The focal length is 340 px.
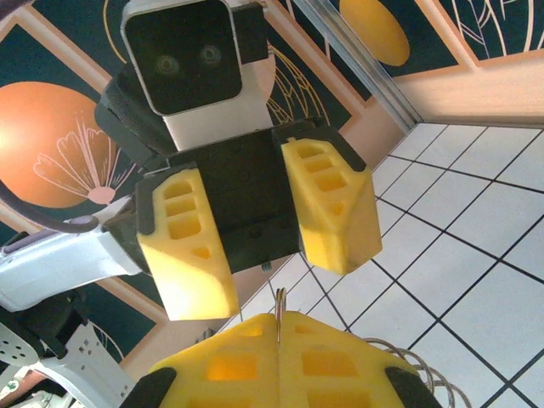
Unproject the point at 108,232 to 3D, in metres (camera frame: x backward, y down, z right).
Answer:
(-0.268, 0.020, -0.131)

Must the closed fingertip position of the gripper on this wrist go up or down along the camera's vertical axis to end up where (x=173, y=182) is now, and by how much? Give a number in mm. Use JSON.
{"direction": "up", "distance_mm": 45}

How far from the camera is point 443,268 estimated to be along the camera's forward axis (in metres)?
0.444

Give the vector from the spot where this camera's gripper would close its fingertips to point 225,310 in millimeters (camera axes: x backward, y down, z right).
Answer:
(-5, -4, -16)

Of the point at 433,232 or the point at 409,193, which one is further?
the point at 409,193

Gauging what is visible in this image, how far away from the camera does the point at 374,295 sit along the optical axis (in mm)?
507

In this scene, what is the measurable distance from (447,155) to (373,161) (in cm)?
24.0

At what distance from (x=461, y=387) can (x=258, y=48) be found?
14.43 inches

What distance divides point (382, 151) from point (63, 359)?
744 millimetres

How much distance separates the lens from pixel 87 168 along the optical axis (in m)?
0.721

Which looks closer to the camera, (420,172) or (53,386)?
(53,386)

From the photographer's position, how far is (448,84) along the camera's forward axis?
603 mm

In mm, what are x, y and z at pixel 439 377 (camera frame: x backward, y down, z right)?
(-352, 180, 177)

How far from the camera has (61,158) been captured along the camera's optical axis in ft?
2.316

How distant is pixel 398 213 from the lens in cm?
59.3

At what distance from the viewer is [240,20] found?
138mm

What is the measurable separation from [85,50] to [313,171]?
2.357 ft

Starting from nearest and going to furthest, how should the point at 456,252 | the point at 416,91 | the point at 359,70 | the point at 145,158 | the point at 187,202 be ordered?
the point at 187,202
the point at 145,158
the point at 456,252
the point at 416,91
the point at 359,70

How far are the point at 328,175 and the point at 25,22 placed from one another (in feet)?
2.554

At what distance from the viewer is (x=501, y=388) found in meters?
0.306

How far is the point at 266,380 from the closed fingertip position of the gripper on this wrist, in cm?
3.4

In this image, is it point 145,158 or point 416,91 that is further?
point 416,91

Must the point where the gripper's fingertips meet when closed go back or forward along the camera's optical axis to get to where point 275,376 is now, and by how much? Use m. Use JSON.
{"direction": "back", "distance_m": 0.032}

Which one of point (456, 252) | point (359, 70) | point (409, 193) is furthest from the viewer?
point (359, 70)

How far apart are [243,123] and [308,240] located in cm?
6.7

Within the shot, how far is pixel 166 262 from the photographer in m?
0.104

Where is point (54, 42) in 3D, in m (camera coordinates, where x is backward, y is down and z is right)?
(-0.647, -0.320, -0.422)
